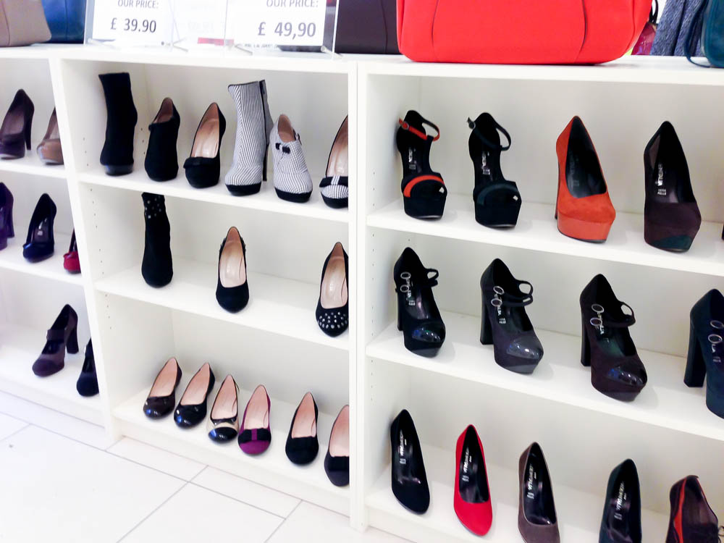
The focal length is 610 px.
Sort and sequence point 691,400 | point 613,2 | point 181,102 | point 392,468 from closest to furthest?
point 613,2 < point 691,400 < point 392,468 < point 181,102

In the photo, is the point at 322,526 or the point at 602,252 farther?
the point at 322,526

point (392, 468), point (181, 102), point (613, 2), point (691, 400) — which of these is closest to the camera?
point (613, 2)

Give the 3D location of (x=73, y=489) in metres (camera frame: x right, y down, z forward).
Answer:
(-0.88, 0.66, 1.85)

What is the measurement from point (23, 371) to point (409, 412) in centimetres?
147

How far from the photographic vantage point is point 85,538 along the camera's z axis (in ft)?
5.49

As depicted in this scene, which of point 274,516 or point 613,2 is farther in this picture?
point 274,516

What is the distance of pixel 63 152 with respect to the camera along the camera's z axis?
1791 millimetres

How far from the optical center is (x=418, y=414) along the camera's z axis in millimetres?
1883

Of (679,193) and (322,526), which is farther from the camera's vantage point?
(322,526)

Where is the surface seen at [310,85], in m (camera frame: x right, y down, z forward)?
(-0.15, -0.53, 1.75)

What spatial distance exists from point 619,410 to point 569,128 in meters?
0.62

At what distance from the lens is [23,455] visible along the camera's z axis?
2.00 meters

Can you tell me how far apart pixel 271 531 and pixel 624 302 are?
112 centimetres

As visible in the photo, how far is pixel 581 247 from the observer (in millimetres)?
1219

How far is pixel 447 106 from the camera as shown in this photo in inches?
62.5

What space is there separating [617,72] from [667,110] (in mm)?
381

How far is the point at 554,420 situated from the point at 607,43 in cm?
100

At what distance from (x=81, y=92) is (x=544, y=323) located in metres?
1.47

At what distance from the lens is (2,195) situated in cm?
229

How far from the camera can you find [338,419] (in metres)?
1.87

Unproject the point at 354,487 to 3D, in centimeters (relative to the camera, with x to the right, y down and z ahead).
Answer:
(-2, 59, 167)

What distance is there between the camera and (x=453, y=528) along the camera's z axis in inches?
61.6
